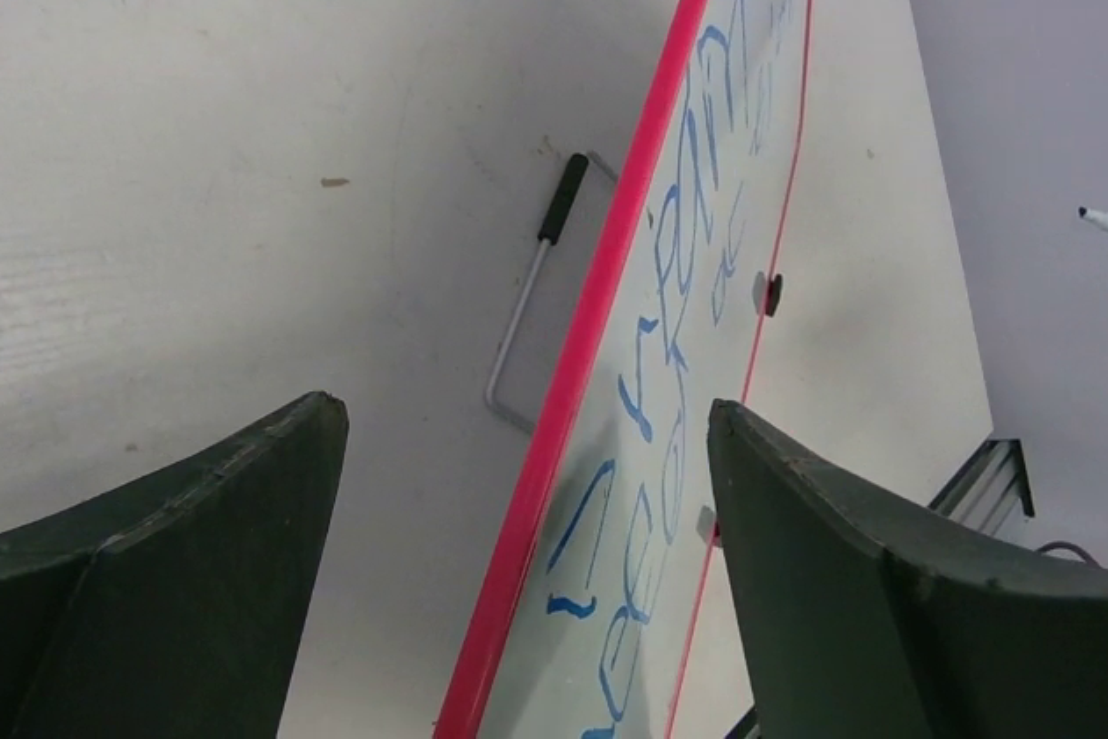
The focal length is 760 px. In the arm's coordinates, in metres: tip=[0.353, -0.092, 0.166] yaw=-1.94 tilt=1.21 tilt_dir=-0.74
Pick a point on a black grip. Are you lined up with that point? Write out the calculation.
Black grip: at (559, 211)
Going straight down, the gripper lands at: (521, 413)
Gap right in the image ≈ 0.160 m
Gap up in the image ≈ 0.116 m
Image right, in the arm's axes = (cos(yaw), sin(yaw)) = (cos(-1.94), sin(-1.94)) = (-0.361, -0.933)
Image up, in the arm's axes = (-sin(yaw), cos(yaw)) = (0.933, -0.361)
Move = gap right × image right + gap up × image up = 0.160 × (-0.361, -0.933) + 0.116 × (0.933, -0.361) = (0.050, -0.191) m
Goal = tip + move = (0.353, -0.092) + (0.050, -0.191) = (0.403, -0.283) m
Distance to move = √(0.050² + (-0.191)²) = 0.197 m
Lined up (within 0.02 m)? 0.197 ≥ 0.02, so no
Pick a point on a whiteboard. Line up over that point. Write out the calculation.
Whiteboard: at (580, 625)
Going straight down, the gripper lands at: (521, 413)
Gap right in the image ≈ 0.030 m
Gap up in the image ≈ -0.045 m
Image right, in the arm's axes = (cos(yaw), sin(yaw)) = (cos(-1.94), sin(-1.94)) = (-0.361, -0.933)
Image up, in the arm's axes = (-sin(yaw), cos(yaw)) = (0.933, -0.361)
Move = gap right × image right + gap up × image up = 0.030 × (-0.361, -0.933) + (-0.045) × (0.933, -0.361) = (-0.053, -0.012) m
Goal = tip + move = (0.353, -0.092) + (-0.053, -0.012) = (0.300, -0.104) m
Distance to move = √((-0.053)² + (-0.012)²) = 0.054 m
Lined up before moving (within 0.02 m)? 0.054 ≥ 0.02, so no
